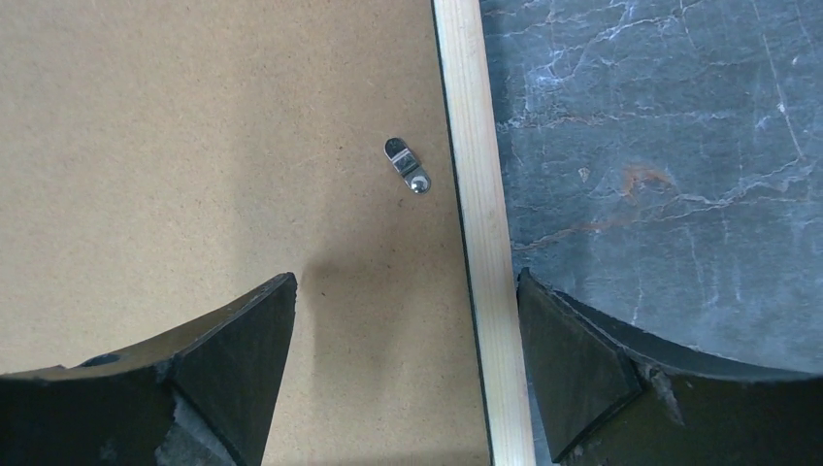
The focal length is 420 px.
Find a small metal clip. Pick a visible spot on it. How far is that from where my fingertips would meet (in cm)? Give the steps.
Where the fingertips would meet: at (404, 281), depth ≈ 15.0 cm
Small metal clip: at (404, 160), depth ≈ 16.1 cm
Forward = object depth - fingertip depth = 16.1 - 15.0 = 1.1 cm
Right of the fingertips ≈ 0.0 cm
Down from the fingertips ≈ -4.5 cm
Distance = √(forward² + right² + down²) = √(1.1² + 0.0² + (-4.5)²) = 4.6 cm
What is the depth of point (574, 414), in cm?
9.6
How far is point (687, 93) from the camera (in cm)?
15.3
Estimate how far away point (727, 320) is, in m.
0.158
